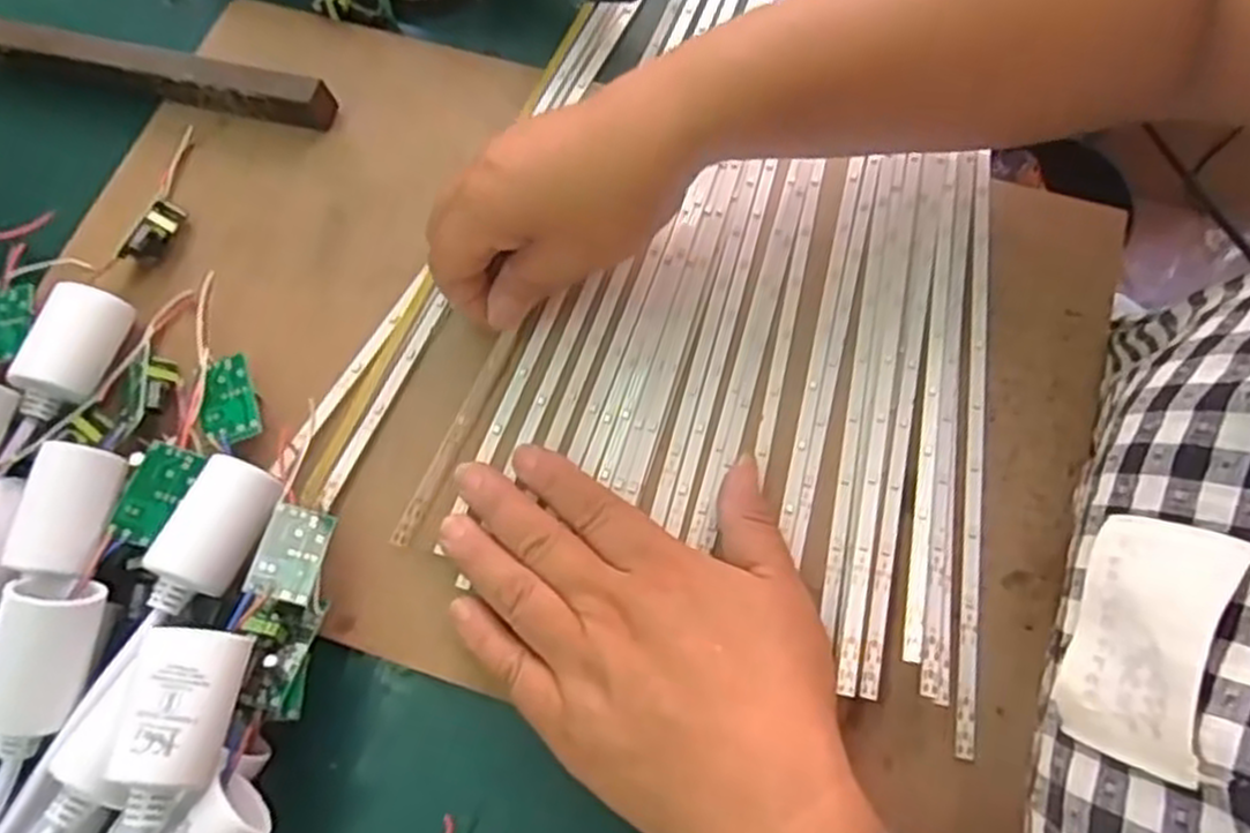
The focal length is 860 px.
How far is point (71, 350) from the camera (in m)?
0.331
